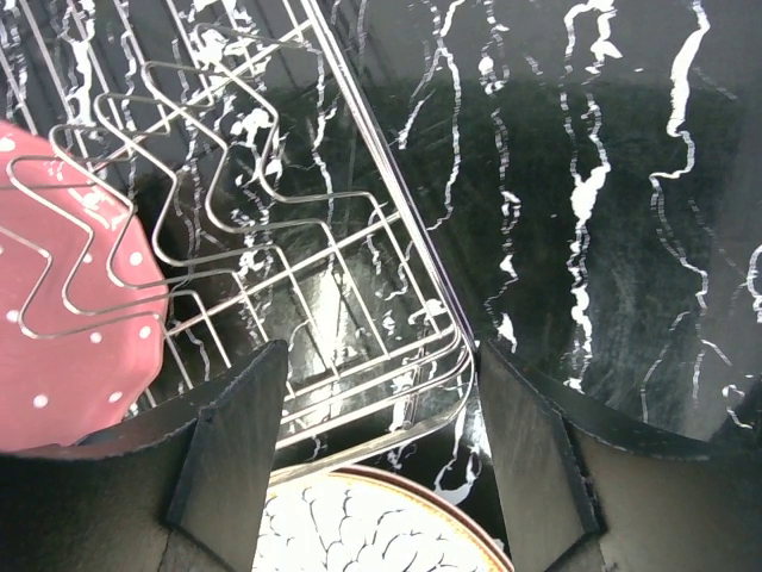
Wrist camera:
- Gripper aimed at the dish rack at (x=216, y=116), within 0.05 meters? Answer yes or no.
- No.
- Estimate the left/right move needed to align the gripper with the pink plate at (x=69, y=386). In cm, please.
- 15.1 centimeters left.
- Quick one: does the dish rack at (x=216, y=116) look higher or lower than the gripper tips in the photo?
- Higher.
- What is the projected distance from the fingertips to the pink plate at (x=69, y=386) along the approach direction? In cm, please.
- 2.8 centimeters.
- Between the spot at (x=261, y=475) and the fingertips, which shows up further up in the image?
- The fingertips.
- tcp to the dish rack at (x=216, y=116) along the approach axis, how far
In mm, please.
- 182 millimeters.
